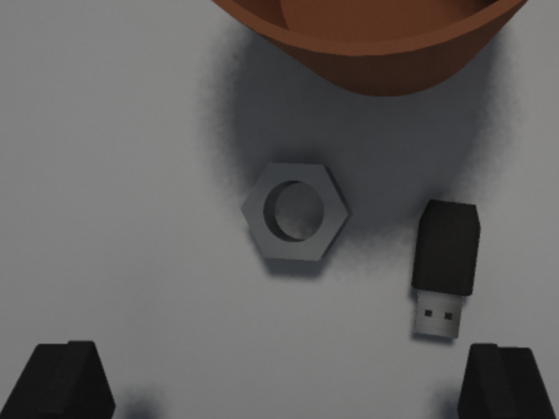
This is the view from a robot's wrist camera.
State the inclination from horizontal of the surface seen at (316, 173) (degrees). 0°
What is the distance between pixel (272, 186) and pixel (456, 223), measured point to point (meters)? 0.05 m
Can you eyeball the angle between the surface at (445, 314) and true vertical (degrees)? 90°
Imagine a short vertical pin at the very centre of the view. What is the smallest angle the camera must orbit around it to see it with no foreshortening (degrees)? 77°
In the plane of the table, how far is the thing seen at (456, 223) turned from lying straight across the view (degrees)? 83°
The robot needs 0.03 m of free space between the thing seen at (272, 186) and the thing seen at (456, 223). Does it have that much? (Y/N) N
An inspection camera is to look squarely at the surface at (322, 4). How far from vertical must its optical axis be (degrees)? 0°
